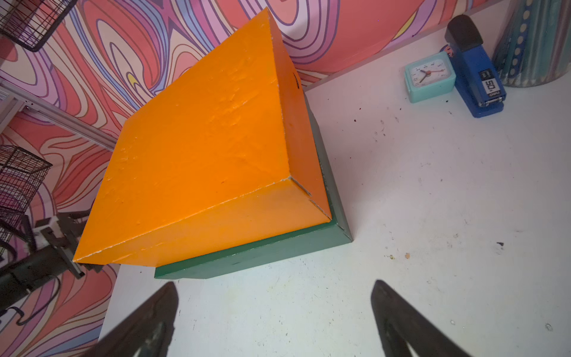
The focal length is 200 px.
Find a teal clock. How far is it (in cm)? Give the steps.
Position in the image: (429, 75)
Opposite edges: (422, 59), (435, 96)
Apparent size = sqrt((435 - 422)**2 + (96 - 59)**2) = 39 px
True size ~ 7.0 cm
Distance from the camera = focal length * true size / apparent size = 200 * 7.0 / 39 = 35.9 cm
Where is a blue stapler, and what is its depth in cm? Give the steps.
Position in the image: (478, 83)
Opposite edges: (450, 21), (491, 114)
Apparent size = sqrt((491 - 450)**2 + (114 - 21)**2) = 102 px
True size ~ 16.1 cm
Distance from the camera = focal length * true size / apparent size = 200 * 16.1 / 102 = 31.6 cm
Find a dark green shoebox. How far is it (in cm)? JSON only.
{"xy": [330, 234], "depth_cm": 26.5}
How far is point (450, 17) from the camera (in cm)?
40.0
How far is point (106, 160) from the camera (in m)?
0.724
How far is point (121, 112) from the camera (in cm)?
64.7
